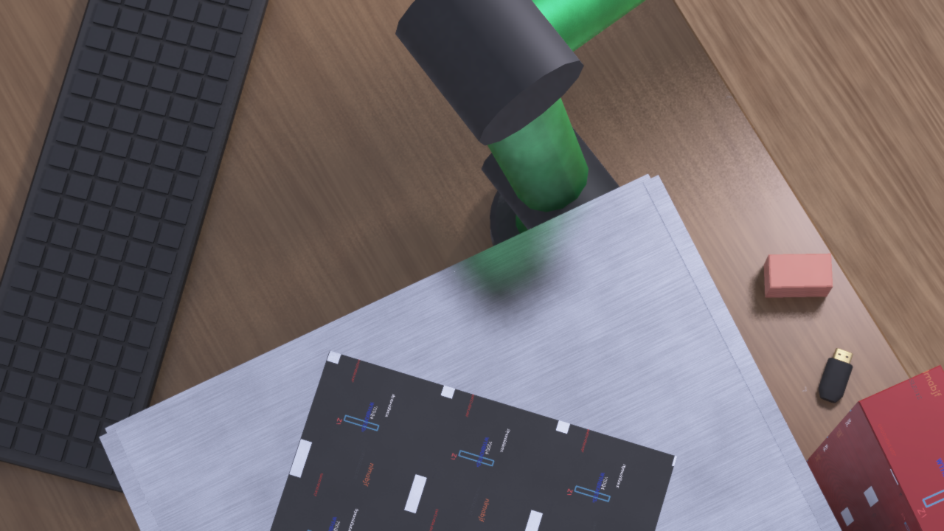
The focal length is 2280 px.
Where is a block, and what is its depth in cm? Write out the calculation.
Location: (798, 275)
Endpoints: (764, 276), (831, 275)
Apparent size = sqrt((831 - 764)^2 + (276 - 275)^2) = 67 px
Real size ≈ 4.8 cm
Distance = focal length * real size / apparent size = 2280 * 4.8 / 67 = 163.3 cm
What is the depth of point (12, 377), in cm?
164.4
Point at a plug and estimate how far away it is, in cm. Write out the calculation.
Location: (835, 376)
Endpoints: (827, 400), (844, 350)
Apparent size = sqrt((844 - 827)^2 + (400 - 350)^2) = 53 px
Real size ≈ 3.9 cm
Distance = focal length * real size / apparent size = 2280 * 3.9 / 53 = 167.8 cm
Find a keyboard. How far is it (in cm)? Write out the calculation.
Location: (114, 223)
Endpoints: (26, 198), (195, 248)
Apparent size = sqrt((195 - 26)^2 + (248 - 198)^2) = 176 px
Real size ≈ 13.1 cm
Distance = focal length * real size / apparent size = 2280 * 13.1 / 176 = 169.7 cm
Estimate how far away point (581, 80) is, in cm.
170.5
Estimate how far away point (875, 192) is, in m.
2.440
